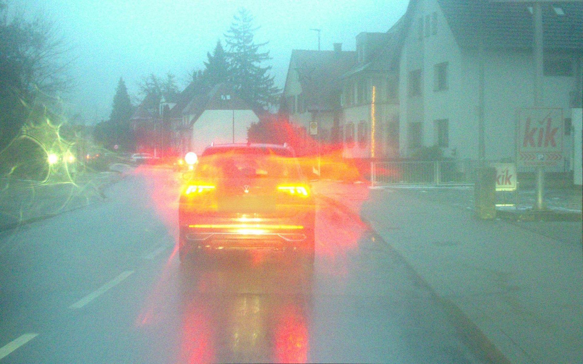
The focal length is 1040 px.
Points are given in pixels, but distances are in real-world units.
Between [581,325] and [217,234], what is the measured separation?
5401mm

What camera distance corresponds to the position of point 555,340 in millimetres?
7952

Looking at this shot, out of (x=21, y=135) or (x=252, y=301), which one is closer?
(x=252, y=301)

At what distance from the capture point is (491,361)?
7628 millimetres

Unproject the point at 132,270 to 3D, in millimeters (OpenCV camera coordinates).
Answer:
(-1948, 1134, 12872)

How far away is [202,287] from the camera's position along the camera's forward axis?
12.8 m

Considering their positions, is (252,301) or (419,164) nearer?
(252,301)

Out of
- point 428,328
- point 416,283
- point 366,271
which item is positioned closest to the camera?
point 428,328

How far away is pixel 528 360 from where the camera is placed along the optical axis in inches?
278

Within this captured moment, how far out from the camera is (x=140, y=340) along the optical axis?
326 inches

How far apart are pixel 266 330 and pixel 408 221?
926cm

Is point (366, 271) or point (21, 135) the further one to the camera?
point (21, 135)

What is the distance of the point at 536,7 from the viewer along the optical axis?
2152 cm

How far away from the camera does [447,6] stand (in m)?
52.2

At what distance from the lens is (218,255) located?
12833mm

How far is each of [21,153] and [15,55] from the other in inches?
1365

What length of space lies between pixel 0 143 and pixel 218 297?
147ft

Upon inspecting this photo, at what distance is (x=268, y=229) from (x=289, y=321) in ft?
3.78

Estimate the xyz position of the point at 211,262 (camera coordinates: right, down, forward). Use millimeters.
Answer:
(-957, 1023, 12755)

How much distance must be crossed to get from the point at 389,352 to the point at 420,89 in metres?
50.2

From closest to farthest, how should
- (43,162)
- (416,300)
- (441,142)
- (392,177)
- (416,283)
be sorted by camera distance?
(416,300) → (416,283) → (392,177) → (441,142) → (43,162)

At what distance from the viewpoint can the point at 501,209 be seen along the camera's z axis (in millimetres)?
21785

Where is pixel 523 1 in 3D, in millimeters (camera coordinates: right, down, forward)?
(4847, -3648, 21541)
